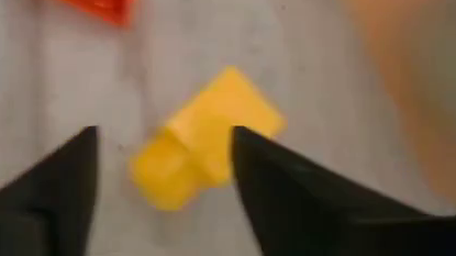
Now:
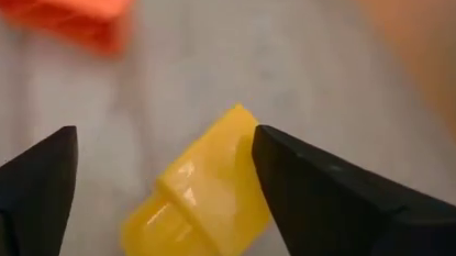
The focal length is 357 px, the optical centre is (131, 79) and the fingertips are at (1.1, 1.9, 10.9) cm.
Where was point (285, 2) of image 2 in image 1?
out of view
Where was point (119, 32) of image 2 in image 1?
[130, 9]
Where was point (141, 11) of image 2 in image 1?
out of view
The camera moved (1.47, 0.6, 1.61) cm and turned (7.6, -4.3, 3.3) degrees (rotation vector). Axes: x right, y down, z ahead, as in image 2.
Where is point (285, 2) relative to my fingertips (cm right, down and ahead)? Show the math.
In image 1: out of view, so can't triangulate
Depth: about 15.7 cm
Right of the camera = (x - centre x) * depth / focal length = (285 - 131) * 15.7 / 357 = 6.8 cm
Down from the camera = (y - centre y) * depth / focal length = (2 - 79) * 15.7 / 357 = -3.4 cm
Offset = (right, down, depth) - fingertips = (6.8, -3.4, 15.7) - (1.1, 1.9, 10.9) = (5.7, -5.3, 4.8) cm
Would closing now pinch that exact spot? no
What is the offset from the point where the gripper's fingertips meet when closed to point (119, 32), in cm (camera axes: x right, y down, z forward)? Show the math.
In image 1: (130, 9)
Lens distortion: small
Without the rotation = (130, 9) rotated by (-7.6, 4.3, -3.3) degrees = (154, 57)
Shift in x = 154 - 119 = 35 px
Pixels from centre = 154 - 131 = 23 px
Depth = (focal length * move right - pixels from centre * move ahead) / shift = (357 * 1.47 - 23 * 1.61) / 35 = (524.79 - 37.03) / 35 = 487.76 / 35 = 13.9 cm
Right of the camera = (x - centre x) * depth / focal length = (119 - 131) * 13.9 / 357 = -0.5 cm
Down from the camera = (y - centre y) * depth / focal length = (32 - 79) * 13.9 / 357 = -1.8 cm
Offset = (right, down, depth) - fingertips = (-0.5, -1.8, 13.9) - (1.1, 1.9, 10.9) = (-1.6, -3.7, 3.0) cm
Would closing now pinch that exact spot? no
